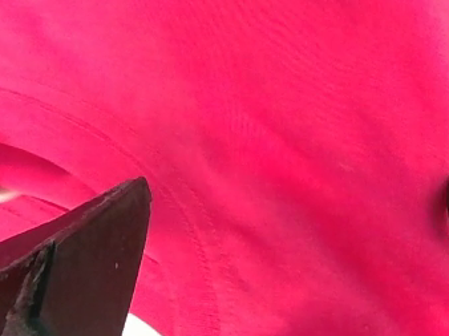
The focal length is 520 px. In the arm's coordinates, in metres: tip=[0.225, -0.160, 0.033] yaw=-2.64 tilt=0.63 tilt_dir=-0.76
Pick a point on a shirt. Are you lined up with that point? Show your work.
Shirt: pixel (308, 3)
Where the gripper would land if it went straight down: (307, 171)
Gap right in the picture ≈ 0.000 m
Gap up in the picture ≈ 0.052 m
Picture right, in the arm's axes = (cos(yaw), sin(yaw)) = (cos(-2.64), sin(-2.64)) = (-0.877, -0.481)
Picture up, in the arm's axes = (-sin(yaw), cos(yaw)) = (0.481, -0.877)
Move = gap right × picture right + gap up × picture up = 0.000 × (-0.877, -0.481) + 0.052 × (0.481, -0.877) = (0.025, -0.046) m
Goal = tip + move = (0.225, -0.160) + (0.025, -0.046) = (0.250, -0.206) m
Distance to move = √(0.025² + (-0.046)²) = 0.052 m
Lined up (within 0.02 m)? 0.052 ≥ 0.02, so no
